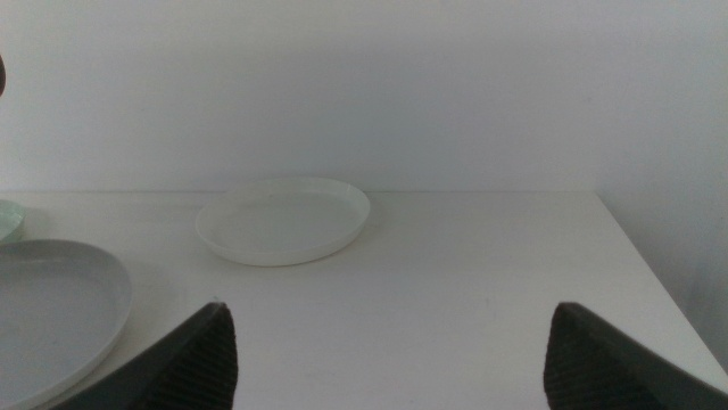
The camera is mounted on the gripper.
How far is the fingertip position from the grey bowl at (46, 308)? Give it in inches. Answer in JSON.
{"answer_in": 16.6}

